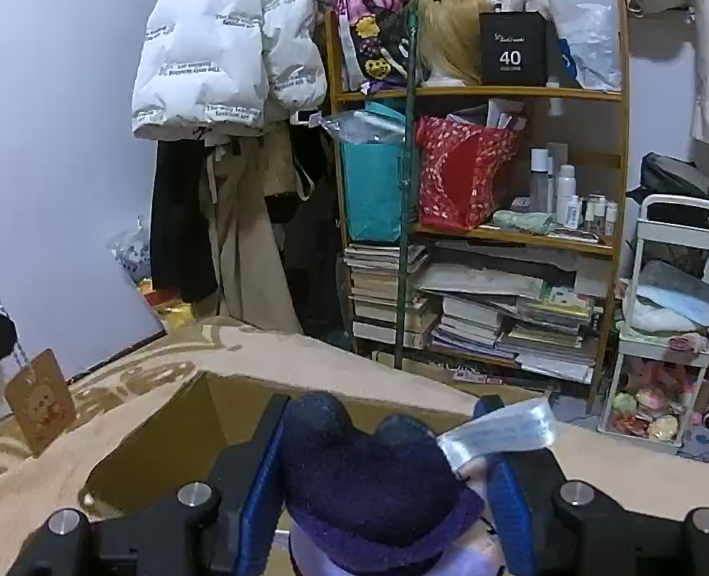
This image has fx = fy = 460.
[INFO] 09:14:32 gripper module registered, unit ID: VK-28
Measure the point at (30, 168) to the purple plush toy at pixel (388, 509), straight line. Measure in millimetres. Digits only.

1314

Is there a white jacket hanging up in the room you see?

Yes, a white puffer jacket is hanging up.

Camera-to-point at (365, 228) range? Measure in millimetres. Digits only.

1106

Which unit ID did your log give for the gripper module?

The log gave the unit ID as VK-28.

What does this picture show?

My gripper is holding a dark purple plush toy above an open cardboard box on a beige patterned cloth, with clothes and crowded shelves behind.

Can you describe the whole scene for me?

In front of me, a dark purple plush toy with a white tag is between my gripper's jaws, over an open box on a beige patterned cloth. Behind it, a white puffer jacket and trousers hang beside a shelf unit filled with bags, bottles, books and papers. A white cart holding cloths and colorful items stands on the right.

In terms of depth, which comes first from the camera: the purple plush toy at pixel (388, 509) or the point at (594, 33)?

purple plush toy at pixel (388, 509)

